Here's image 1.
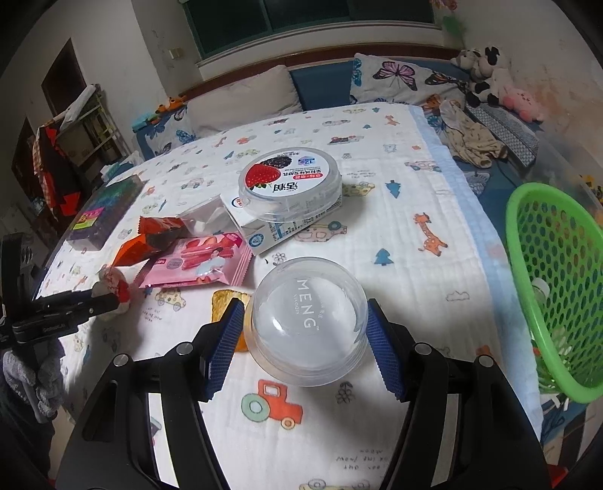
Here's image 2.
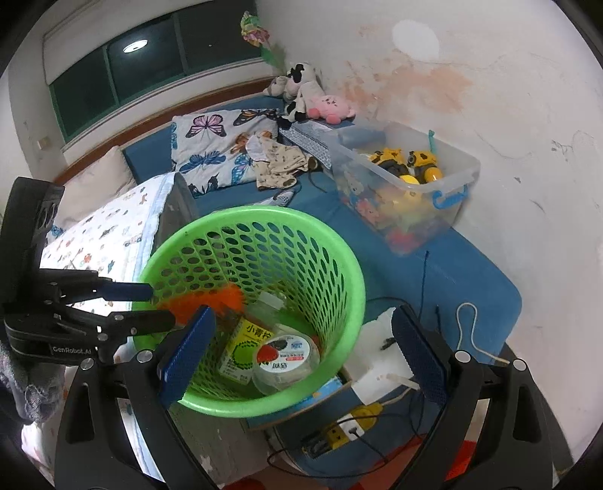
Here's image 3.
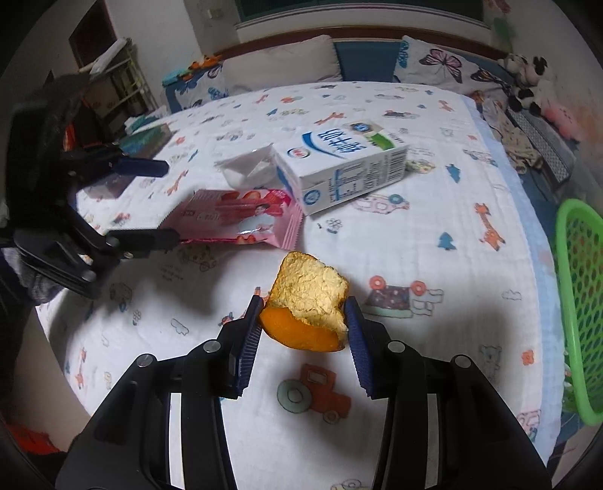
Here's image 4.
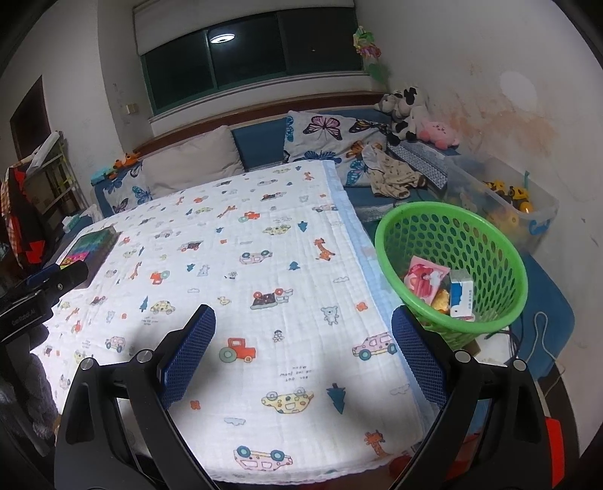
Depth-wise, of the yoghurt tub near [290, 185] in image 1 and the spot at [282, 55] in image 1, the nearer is the yoghurt tub near [290, 185] in image 1.
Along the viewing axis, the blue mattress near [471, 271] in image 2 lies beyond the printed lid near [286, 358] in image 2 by 9.9 inches.
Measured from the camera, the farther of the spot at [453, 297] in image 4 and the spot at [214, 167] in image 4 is the spot at [214, 167] in image 4.
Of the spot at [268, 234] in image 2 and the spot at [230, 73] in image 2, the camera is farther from the spot at [230, 73] in image 2.
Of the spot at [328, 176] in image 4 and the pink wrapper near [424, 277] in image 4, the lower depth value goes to the pink wrapper near [424, 277] in image 4.
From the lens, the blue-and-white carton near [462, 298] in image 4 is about 12.4 inches away.
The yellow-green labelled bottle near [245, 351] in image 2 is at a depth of 12.3 inches.
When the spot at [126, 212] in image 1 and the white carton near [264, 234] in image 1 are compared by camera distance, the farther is the spot at [126, 212] in image 1.
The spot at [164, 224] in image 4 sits 20.1 inches from the camera.
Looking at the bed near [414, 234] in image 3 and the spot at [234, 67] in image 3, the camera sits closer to the bed near [414, 234] in image 3.
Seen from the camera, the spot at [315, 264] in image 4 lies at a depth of 13.1 inches.
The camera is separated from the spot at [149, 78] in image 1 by 41.2 inches.
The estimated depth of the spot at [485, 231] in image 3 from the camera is 6.1 inches.
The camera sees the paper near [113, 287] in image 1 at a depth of 7.4 inches.
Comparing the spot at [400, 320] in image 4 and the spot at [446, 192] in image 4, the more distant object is the spot at [446, 192] in image 4.
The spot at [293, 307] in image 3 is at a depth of 4.4 inches.
